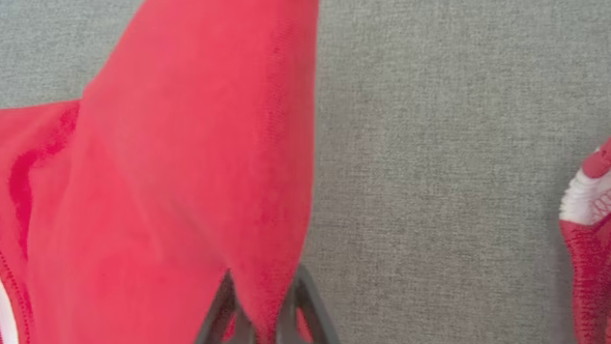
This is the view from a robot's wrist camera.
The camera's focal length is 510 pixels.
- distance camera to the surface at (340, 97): 8.5 inches.
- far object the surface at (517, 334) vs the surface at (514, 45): The surface at (514, 45).
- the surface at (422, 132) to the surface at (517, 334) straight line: 3.3 inches.
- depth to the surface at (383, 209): 7.9 inches.
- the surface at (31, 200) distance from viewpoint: 8.0 inches.
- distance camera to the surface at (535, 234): 7.4 inches.
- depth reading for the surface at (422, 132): 8.1 inches.
